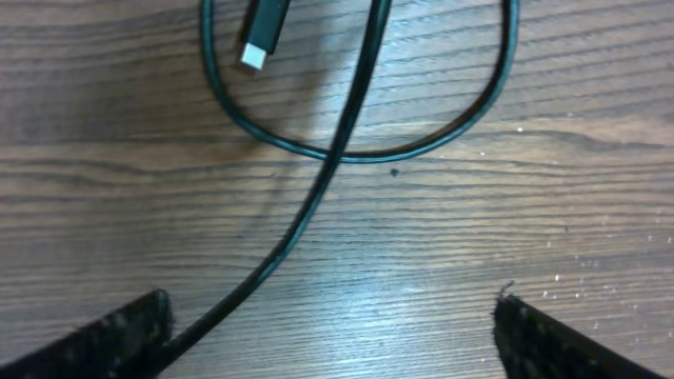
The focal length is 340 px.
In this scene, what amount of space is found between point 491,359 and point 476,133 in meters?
0.132

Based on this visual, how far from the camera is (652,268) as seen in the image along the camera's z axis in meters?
0.188

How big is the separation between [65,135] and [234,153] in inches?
2.47

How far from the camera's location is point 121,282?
151mm

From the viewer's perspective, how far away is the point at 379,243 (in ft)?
0.527

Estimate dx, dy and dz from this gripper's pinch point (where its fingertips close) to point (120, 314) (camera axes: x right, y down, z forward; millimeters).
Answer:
(-47, -6, -20)

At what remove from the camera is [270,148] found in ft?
0.461

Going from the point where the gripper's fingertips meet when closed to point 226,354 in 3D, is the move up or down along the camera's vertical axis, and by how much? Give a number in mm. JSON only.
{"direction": "down", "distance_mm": 48}

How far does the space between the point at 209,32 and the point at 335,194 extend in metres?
0.079

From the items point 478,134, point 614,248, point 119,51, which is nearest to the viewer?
point 119,51

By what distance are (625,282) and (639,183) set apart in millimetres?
59

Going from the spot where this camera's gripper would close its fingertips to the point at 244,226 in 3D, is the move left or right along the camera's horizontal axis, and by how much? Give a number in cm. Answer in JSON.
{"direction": "left", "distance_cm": 4.0}

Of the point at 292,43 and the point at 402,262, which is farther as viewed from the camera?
the point at 402,262

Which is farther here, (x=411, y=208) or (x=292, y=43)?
(x=411, y=208)

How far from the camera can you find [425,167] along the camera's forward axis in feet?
0.497

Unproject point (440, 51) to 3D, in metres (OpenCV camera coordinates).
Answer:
(0.041, -0.056, 0.136)

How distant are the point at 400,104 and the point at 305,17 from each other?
5.0 centimetres

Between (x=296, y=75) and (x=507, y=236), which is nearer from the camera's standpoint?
(x=296, y=75)

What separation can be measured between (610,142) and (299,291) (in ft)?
0.534

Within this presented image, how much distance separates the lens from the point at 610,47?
145 millimetres

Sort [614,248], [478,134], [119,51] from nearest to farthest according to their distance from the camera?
[119,51] → [478,134] → [614,248]

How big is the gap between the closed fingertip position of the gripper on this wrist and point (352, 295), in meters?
0.075

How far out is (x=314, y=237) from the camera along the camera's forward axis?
0.156 meters

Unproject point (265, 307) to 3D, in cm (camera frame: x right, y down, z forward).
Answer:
(-3.5, 5.7, 16.4)

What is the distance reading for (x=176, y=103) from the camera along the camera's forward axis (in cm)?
13.0

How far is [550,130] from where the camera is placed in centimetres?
15.3

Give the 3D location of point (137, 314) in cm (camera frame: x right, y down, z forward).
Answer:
(-4.7, 2.9, 8.0)
